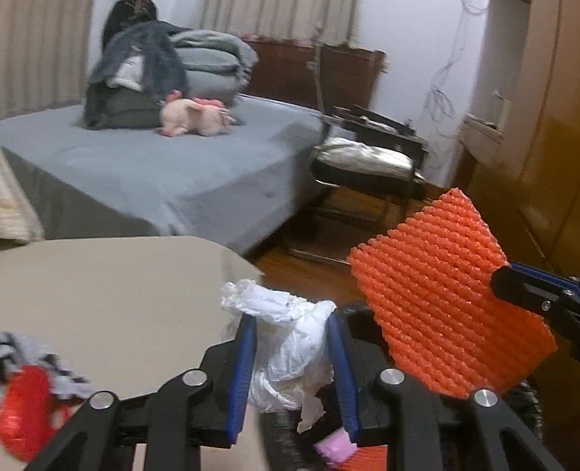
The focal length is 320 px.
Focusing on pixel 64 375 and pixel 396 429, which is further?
pixel 64 375

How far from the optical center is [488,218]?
0.998 metres

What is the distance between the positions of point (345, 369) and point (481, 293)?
0.120 metres

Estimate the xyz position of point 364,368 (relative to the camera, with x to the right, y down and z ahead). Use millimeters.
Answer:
(21, 39, 83)

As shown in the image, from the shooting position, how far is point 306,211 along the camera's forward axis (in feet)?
5.758

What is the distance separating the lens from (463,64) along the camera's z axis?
183.8cm

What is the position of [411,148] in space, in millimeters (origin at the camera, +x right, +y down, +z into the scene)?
(446, -321, 1059)

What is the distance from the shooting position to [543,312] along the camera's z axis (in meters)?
0.115

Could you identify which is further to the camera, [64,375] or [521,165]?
[521,165]

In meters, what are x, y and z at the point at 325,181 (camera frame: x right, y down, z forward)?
(0.140, -0.214, 1.226)

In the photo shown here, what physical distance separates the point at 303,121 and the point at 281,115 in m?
0.168

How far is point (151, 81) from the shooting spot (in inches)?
45.81

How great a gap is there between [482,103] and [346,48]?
3.612ft

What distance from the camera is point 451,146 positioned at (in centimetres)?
209.8

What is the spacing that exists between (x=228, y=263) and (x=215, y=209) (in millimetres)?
424

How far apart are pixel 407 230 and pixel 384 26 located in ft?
7.972

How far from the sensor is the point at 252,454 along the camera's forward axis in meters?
0.222

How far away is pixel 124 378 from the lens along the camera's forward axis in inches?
10.10

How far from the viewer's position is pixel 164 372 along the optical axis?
277 mm

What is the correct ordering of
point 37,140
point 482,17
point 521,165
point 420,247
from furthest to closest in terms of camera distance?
point 482,17
point 37,140
point 521,165
point 420,247

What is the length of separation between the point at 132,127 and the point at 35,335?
4.177ft

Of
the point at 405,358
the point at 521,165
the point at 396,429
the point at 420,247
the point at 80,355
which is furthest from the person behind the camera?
the point at 521,165

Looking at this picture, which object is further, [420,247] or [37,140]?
[37,140]
